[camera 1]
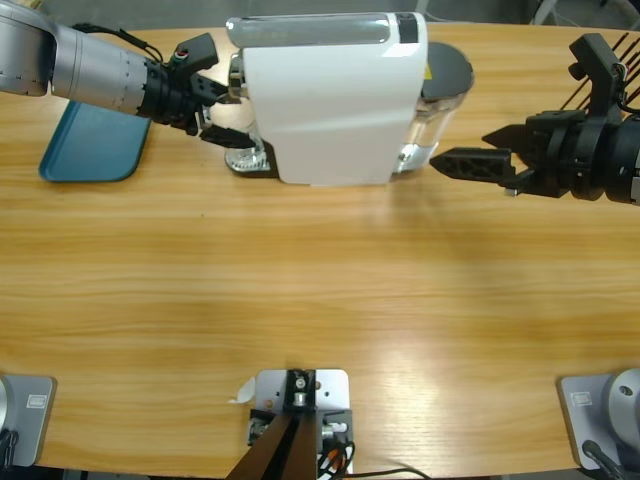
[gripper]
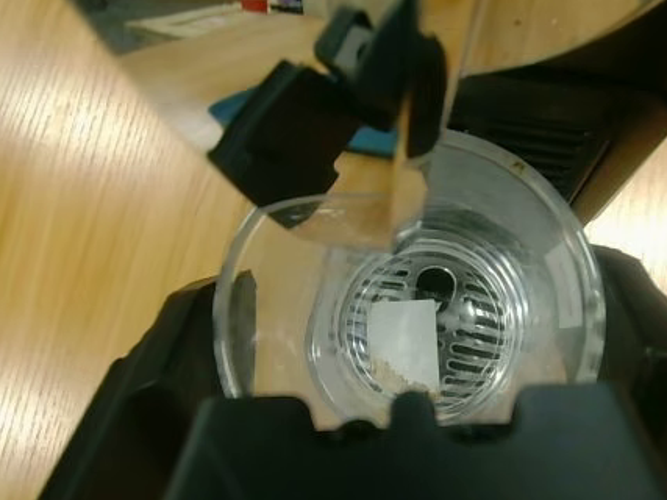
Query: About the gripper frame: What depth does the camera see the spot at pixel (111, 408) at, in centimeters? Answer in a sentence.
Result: Its depth is about 7.8 cm.
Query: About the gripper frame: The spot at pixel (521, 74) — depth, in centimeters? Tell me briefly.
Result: About 6.6 cm from the camera.
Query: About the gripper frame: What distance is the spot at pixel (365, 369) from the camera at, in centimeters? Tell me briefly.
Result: Maybe 11.7 cm.
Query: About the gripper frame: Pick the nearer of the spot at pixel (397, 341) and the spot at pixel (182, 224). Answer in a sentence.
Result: The spot at pixel (397, 341) sits closer.
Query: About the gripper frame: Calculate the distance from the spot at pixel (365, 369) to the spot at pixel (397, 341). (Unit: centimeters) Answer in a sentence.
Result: I get 1.1 cm.
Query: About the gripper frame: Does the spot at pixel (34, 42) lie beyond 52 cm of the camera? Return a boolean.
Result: False
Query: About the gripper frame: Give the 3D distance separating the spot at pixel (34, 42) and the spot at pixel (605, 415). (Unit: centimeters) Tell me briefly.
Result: Close to 32.4 cm.
